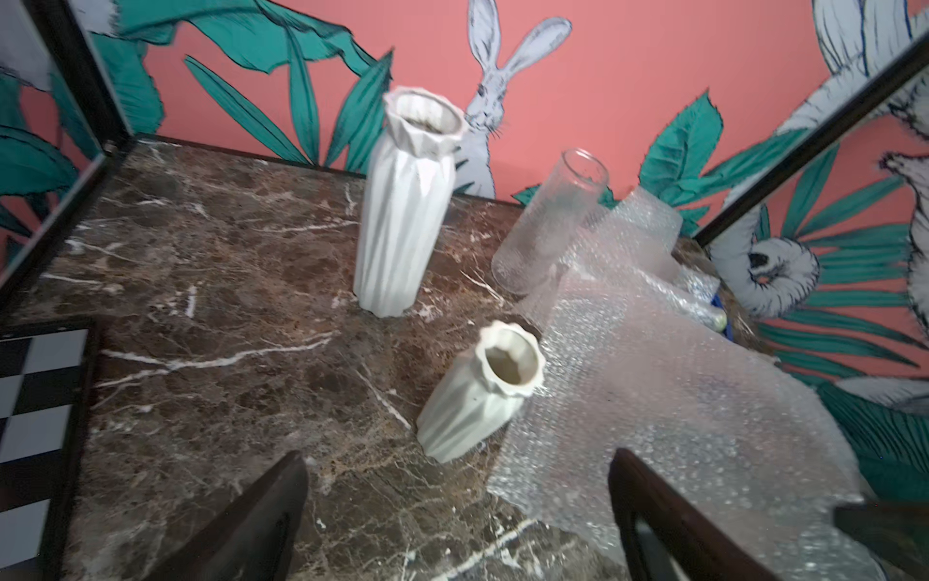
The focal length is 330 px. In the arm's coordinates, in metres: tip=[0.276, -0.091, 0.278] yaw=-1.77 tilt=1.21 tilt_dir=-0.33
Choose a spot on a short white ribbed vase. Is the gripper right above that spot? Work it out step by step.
Short white ribbed vase: at (491, 378)
Going straight down, the gripper lands at: (358, 546)
Gap right in the image ≈ 0.051 m
Gap up in the image ≈ 0.070 m
Image right, in the arm's axes = (cos(yaw), sin(yaw)) = (cos(-1.77), sin(-1.77)) = (-0.198, -0.980)
Image up, in the arm's axes = (-sin(yaw), cos(yaw)) = (0.980, -0.198)
Move = gap right * image right + gap up * image up = 0.051 * (-0.198, -0.980) + 0.070 * (0.980, -0.198) = (0.059, -0.064) m
New position = tip + move = (0.276, -0.091) + (0.059, -0.064) = (0.335, -0.155) m
Distance to move = sqrt(0.059^2 + (-0.064)^2) = 0.087 m
Lined up (within 0.02 m)? 0.087 >= 0.02, so no
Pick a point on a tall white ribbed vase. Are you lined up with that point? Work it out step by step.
Tall white ribbed vase: at (411, 168)
Going straight down, the gripper lands at: (358, 546)
Gap right in the image ≈ -0.023 m (as if seen from straight overhead; perspective puts the point's pixel right of the landing spot)
Gap up in the image ≈ 0.214 m
Image right, in the arm's axes = (cos(yaw), sin(yaw)) = (cos(-1.77), sin(-1.77)) = (-0.198, -0.980)
Image up, in the arm's axes = (-sin(yaw), cos(yaw)) = (0.980, -0.198)
Move = gap right * image right + gap up * image up = -0.023 * (-0.198, -0.980) + 0.214 * (0.980, -0.198) = (0.214, -0.020) m
New position = tip + move = (0.276, -0.091) + (0.214, -0.020) = (0.490, -0.111) m
Distance to move = sqrt(0.214^2 + (-0.020)^2) = 0.215 m
Lined up (within 0.02 m)? 0.215 >= 0.02, so no
